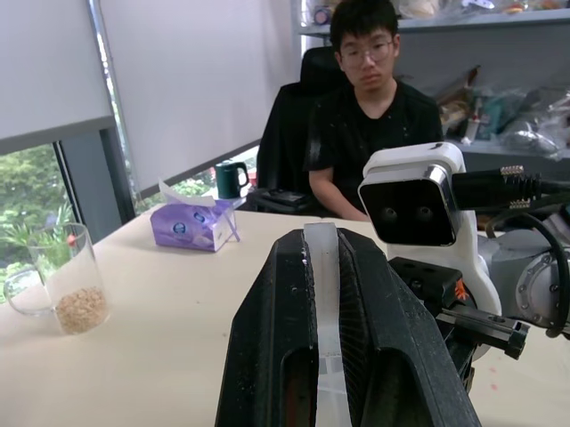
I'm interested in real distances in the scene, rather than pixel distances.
> How far is it from pixel x=321, y=233 over to pixel x=298, y=207?
90.5 cm
> How far is it from pixel x=11, y=319 over to pixel x=472, y=189?
53.4 cm
> How far is it from pixel x=410, y=119 over to pixel x=347, y=35?
29.0 cm
